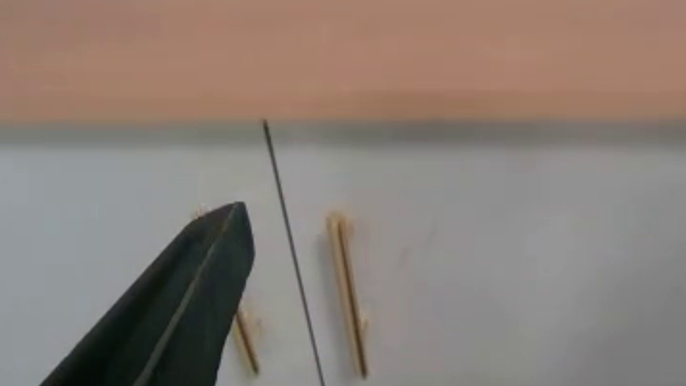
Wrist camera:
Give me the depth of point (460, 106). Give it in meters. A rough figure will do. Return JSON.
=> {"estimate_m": 0.32}
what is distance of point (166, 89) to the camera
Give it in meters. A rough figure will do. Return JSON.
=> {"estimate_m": 0.36}
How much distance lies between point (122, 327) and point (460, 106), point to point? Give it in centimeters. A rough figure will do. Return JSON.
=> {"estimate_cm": 25}
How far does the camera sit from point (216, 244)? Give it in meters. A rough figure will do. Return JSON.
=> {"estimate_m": 0.12}
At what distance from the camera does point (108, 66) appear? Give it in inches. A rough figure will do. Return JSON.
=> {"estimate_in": 15}
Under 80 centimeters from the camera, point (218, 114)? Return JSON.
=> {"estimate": true}
